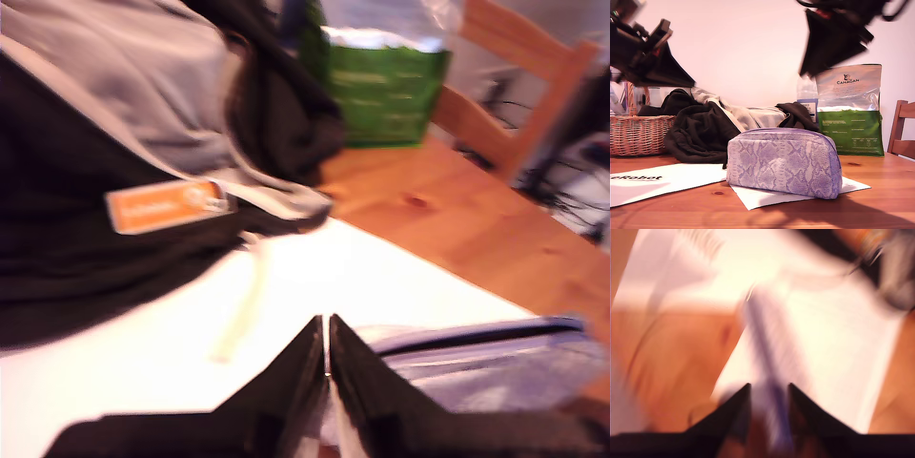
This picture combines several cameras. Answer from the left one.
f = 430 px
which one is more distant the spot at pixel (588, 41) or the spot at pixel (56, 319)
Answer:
the spot at pixel (588, 41)
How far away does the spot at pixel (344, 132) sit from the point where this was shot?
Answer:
45.5cm
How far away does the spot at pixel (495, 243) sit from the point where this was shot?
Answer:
47.0cm
